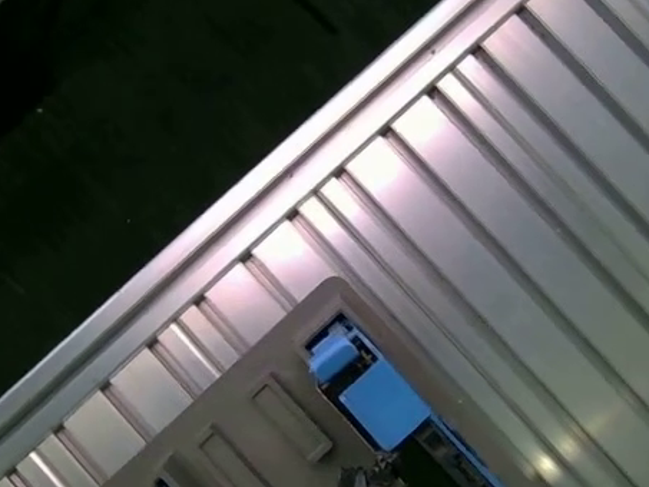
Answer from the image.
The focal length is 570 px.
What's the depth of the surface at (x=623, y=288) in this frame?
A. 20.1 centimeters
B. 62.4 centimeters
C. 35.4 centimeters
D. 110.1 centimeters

C

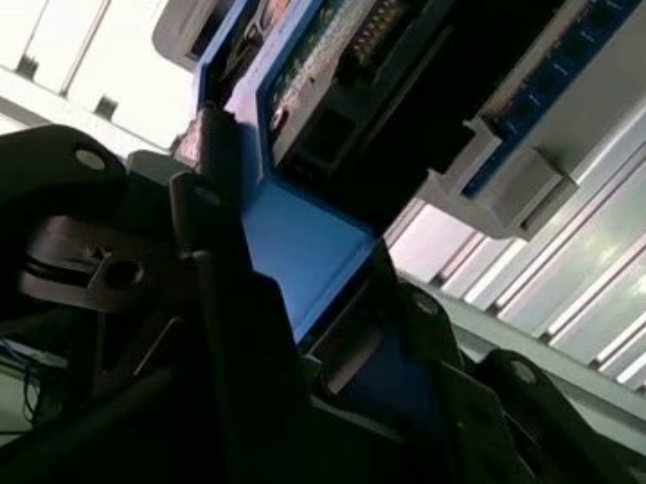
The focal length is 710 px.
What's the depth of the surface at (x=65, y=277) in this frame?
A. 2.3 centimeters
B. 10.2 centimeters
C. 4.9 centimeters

B

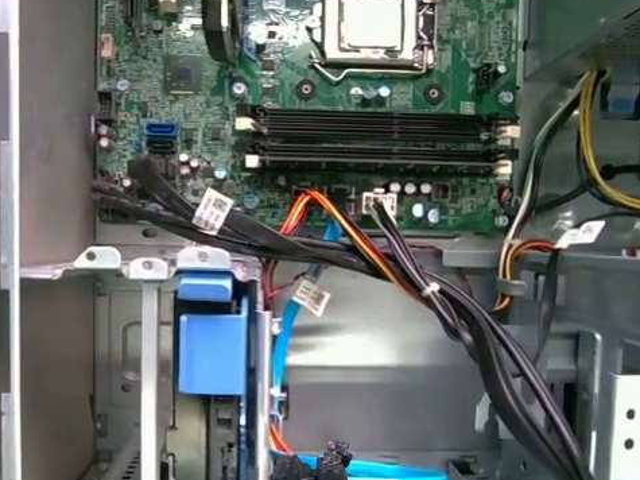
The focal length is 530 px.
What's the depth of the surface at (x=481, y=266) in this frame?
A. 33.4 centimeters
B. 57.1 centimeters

A

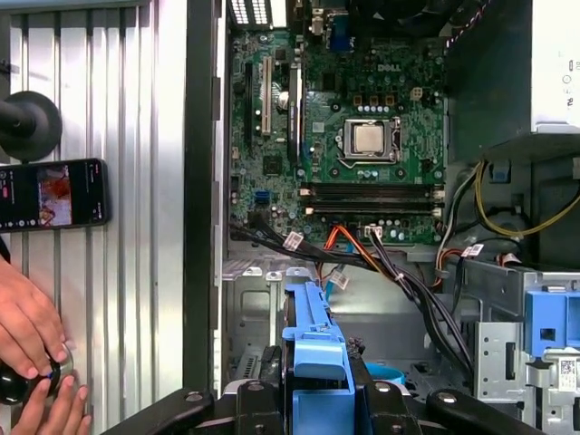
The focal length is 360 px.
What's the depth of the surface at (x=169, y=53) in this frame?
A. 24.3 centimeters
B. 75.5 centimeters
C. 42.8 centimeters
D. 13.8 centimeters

C

